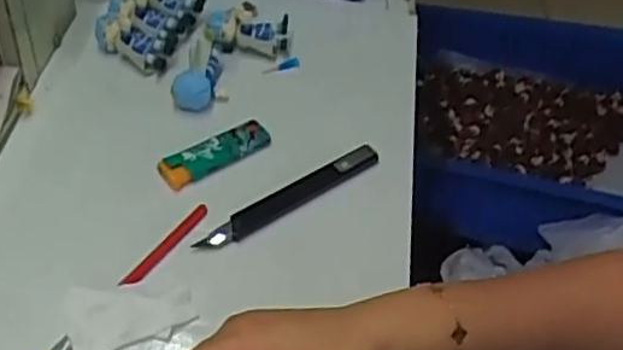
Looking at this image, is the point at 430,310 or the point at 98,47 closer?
the point at 430,310

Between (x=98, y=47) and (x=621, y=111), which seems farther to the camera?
(x=621, y=111)

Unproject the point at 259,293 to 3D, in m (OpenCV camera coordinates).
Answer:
(-0.036, 0.083, 0.521)

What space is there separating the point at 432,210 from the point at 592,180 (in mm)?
308

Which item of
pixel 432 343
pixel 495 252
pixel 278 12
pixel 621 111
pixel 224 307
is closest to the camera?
pixel 432 343

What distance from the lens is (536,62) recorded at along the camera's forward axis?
122.9 centimetres

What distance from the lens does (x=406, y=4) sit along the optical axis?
0.644 metres

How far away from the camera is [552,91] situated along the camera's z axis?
1194 millimetres

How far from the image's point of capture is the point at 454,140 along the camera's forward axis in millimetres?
1127

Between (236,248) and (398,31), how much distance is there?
0.939 ft

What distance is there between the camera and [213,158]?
1.646 ft

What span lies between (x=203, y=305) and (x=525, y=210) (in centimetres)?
60.0

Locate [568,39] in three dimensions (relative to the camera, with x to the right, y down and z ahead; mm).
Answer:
(415, -219, 1238)

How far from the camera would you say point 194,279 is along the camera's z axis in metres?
0.479

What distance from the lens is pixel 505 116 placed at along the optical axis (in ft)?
3.834

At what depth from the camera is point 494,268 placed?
39.24 inches

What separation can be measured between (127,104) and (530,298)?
12.06 inches

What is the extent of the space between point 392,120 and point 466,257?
32.7 centimetres

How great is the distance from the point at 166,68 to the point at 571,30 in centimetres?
87.2

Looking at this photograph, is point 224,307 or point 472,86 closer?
point 224,307

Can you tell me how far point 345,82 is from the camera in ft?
2.099

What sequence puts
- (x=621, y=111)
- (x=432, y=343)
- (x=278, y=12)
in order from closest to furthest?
1. (x=432, y=343)
2. (x=278, y=12)
3. (x=621, y=111)

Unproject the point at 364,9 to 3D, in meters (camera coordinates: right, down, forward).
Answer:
(0.044, -0.138, 0.632)
